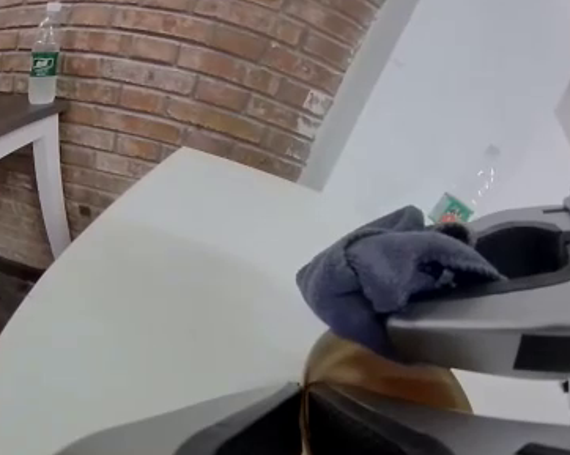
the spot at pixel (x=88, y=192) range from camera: 56.2 cm
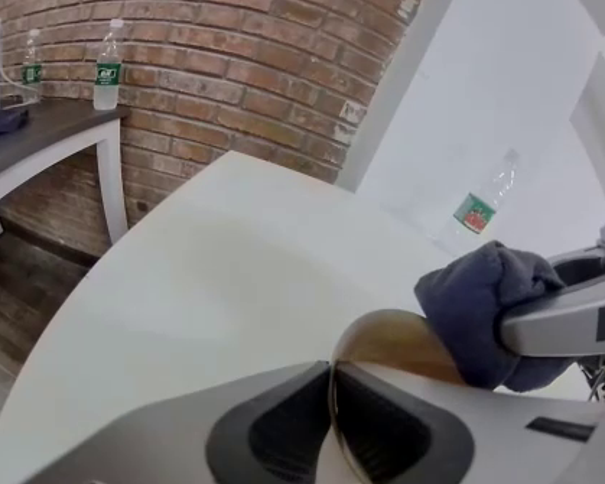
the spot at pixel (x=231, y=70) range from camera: 43.3 cm
